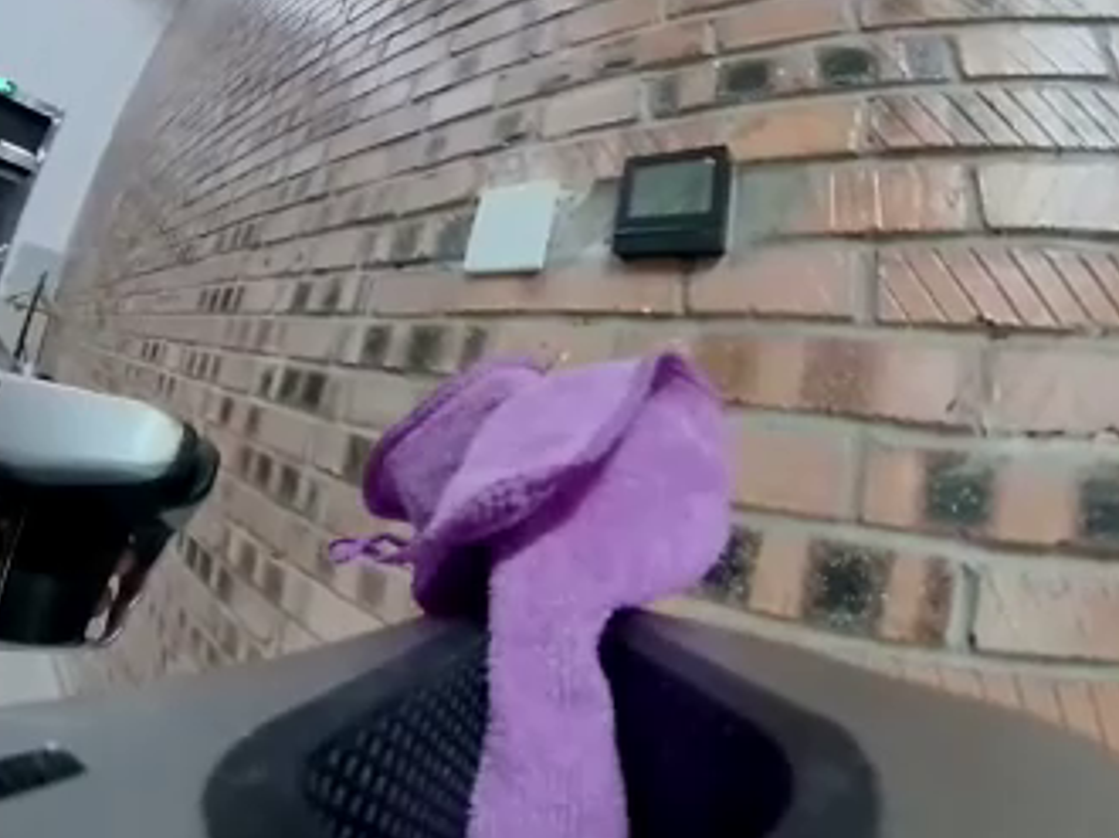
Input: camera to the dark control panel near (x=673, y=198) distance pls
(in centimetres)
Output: Approximately 37.5 cm.
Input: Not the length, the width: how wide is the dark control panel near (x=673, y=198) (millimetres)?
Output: 85 mm
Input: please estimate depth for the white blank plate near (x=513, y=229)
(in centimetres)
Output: Depth: 46.8 cm.
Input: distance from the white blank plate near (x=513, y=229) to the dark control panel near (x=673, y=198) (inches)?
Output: Approximately 6.2 in.
